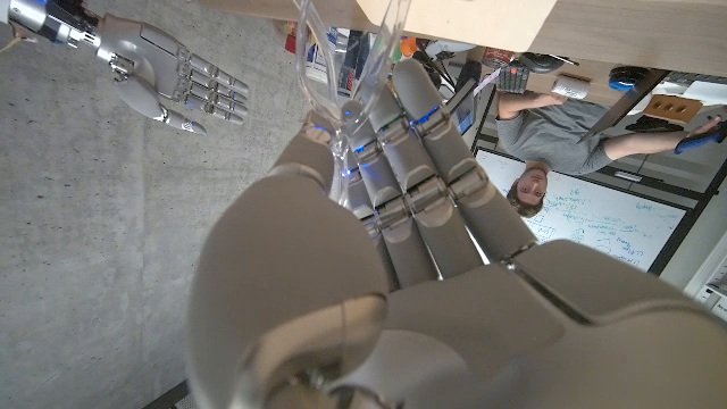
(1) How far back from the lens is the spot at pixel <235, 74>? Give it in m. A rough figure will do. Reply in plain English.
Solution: The spot at pixel <235, 74> sits about 0.99 meters away.
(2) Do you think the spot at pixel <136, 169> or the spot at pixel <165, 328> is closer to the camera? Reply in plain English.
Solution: The spot at pixel <136, 169> is closer.
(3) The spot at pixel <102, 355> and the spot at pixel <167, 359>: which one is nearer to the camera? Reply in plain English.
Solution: Should be the spot at pixel <102, 355>.
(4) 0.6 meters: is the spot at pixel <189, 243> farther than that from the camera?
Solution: Yes
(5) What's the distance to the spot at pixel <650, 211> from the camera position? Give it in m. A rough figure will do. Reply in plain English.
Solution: About 1.50 meters from the camera.
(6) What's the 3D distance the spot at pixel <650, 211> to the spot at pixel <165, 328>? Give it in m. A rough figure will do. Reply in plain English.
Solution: ~2.65 meters
